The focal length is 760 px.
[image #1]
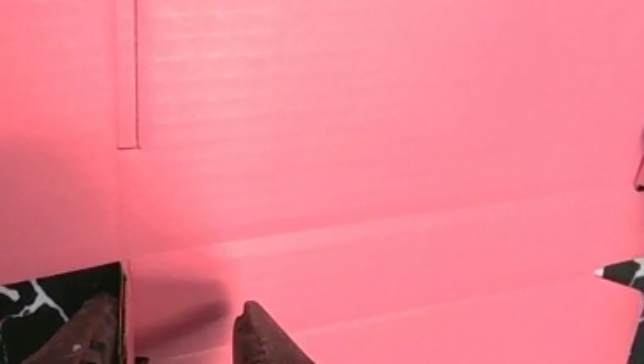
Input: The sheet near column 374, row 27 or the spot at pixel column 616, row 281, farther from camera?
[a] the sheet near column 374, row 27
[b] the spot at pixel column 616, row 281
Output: b
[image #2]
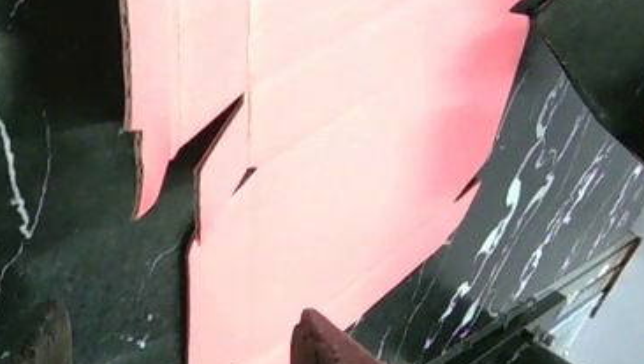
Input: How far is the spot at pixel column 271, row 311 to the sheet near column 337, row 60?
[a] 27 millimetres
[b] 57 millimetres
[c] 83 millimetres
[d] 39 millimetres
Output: c
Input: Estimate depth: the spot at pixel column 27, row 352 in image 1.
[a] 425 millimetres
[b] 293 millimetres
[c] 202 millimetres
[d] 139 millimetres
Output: d
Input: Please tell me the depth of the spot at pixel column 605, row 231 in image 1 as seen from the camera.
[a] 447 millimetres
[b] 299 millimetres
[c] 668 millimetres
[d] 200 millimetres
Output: d
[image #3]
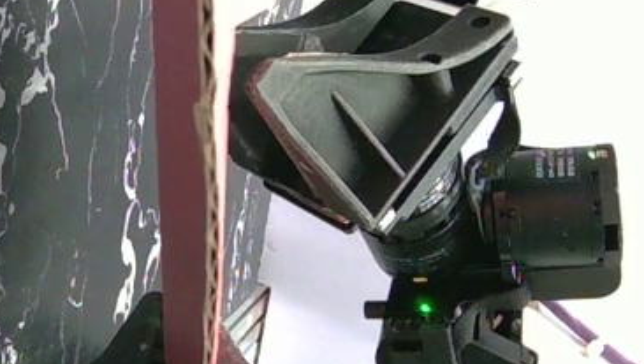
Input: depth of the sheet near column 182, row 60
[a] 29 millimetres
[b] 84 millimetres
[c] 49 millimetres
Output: b
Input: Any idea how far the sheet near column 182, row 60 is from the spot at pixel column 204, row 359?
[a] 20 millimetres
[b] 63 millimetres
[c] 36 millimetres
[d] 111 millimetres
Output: c
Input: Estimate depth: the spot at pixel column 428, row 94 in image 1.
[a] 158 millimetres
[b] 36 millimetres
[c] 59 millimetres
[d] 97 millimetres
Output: a
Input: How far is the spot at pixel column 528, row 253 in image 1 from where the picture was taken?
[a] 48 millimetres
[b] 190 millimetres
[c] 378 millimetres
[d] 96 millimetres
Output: b
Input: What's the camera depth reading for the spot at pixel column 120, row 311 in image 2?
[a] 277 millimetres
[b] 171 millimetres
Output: b
